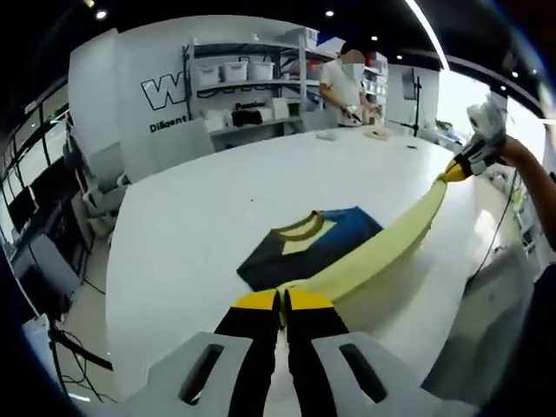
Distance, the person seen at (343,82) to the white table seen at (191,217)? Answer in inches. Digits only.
62.9
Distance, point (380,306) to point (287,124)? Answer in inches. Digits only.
120.0
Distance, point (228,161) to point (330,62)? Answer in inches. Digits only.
54.7
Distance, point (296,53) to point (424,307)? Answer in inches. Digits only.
127.8
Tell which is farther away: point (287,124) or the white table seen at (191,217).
point (287,124)
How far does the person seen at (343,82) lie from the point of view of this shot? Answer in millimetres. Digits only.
1284
